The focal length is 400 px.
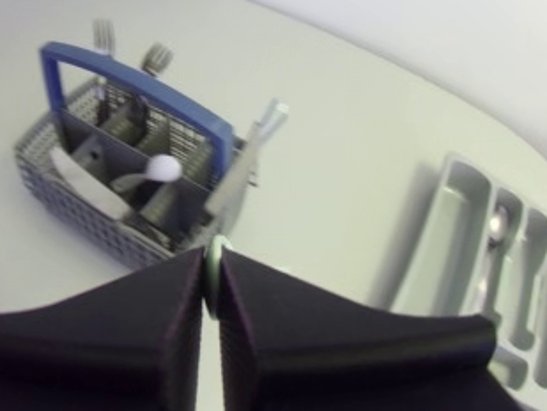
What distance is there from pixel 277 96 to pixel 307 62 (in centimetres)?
11.8

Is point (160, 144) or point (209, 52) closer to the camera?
point (160, 144)

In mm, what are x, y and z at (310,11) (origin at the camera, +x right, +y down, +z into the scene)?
(87, -396, 763)

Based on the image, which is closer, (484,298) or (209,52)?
(484,298)

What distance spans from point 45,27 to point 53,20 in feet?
0.091

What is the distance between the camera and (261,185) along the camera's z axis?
1.746 feet

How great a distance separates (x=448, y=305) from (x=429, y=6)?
1.711ft

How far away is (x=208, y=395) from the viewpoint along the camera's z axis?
380 mm

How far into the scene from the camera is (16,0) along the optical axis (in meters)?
0.678

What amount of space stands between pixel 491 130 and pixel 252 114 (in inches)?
18.70

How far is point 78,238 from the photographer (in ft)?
1.443

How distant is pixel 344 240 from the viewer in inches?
20.11

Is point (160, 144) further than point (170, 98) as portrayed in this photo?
Yes

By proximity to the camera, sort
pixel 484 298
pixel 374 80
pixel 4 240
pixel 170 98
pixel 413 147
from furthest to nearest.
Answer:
pixel 374 80 > pixel 413 147 > pixel 484 298 > pixel 4 240 > pixel 170 98

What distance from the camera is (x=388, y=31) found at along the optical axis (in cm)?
72.1

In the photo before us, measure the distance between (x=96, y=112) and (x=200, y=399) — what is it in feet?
1.162

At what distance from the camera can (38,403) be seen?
39 millimetres

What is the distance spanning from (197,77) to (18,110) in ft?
0.978

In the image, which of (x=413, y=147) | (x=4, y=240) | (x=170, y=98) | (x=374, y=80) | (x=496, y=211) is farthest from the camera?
(x=374, y=80)

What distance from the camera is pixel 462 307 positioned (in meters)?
0.435

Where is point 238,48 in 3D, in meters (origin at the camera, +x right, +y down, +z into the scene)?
(-0.060, -0.281, 0.685)

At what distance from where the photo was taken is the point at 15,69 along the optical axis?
0.564m

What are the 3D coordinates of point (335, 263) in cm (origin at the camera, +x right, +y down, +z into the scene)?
(7.7, 7.2, 49.2)
